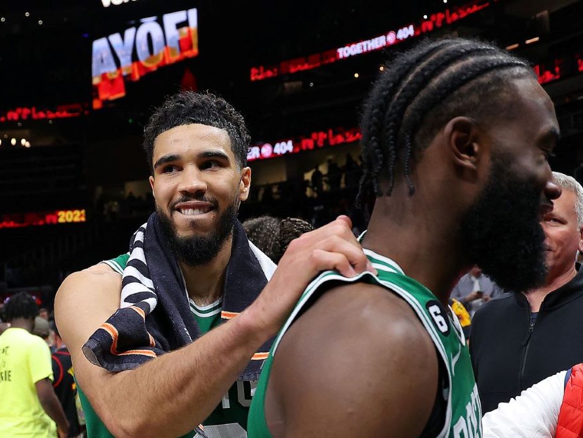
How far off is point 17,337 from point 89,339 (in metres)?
3.76

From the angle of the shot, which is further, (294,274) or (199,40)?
(199,40)

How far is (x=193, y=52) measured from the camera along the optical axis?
81.3ft

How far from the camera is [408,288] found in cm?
124

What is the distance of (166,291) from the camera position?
2.16 meters

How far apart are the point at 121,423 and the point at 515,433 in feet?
3.67

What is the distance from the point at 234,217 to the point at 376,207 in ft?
3.55

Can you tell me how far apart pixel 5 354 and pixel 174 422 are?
3.91 metres

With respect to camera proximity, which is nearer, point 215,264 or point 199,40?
point 215,264

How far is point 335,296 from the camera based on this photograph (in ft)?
3.94

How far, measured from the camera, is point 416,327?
1.13 meters

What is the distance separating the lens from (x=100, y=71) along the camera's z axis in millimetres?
26160

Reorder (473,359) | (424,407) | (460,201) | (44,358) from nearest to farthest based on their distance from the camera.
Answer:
(424,407) → (460,201) → (473,359) → (44,358)

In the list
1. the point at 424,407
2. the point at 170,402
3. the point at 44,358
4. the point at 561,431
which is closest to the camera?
the point at 424,407

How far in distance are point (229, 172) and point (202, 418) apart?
890 mm

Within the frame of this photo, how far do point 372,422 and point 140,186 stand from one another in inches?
1143

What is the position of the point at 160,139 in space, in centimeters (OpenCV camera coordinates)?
(-43, -26, 237)

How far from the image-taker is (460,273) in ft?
4.49

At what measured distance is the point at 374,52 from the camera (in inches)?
975

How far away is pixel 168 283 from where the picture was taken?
7.20 feet

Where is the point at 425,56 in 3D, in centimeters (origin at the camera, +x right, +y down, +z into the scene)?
(26, -32, 140)

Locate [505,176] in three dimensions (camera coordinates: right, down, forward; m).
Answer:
(0.38, -0.07, 1.27)
